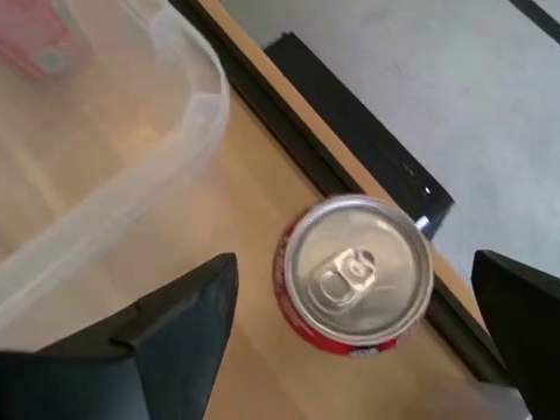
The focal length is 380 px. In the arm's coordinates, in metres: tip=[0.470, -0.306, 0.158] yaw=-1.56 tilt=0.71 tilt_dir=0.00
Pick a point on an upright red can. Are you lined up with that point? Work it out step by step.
Upright red can: at (354, 273)
Where the gripper would land if lowered straight down: (350, 292)
Error right in the picture ≈ 0.002 m
Error up in the picture ≈ 0.007 m
Picture right, in the arm's axes = (cos(yaw), sin(yaw)) = (cos(-1.56), sin(-1.56)) = (0.011, -1.000)
Picture up, in the arm's axes = (-sin(yaw), cos(yaw)) = (1.000, 0.011)
Move = error right * picture right + error up * picture up = 0.002 * (0.011, -1.000) + 0.007 * (1.000, 0.011) = (0.007, -0.002) m
New position = tip + move = (0.470, -0.306) + (0.007, -0.002) = (0.477, -0.308) m
Distance to move = sqrt(0.007^2 + (-0.002)^2) = 0.007 m
Lined up (within 0.02 m)? 0.007 < 0.02, so yes
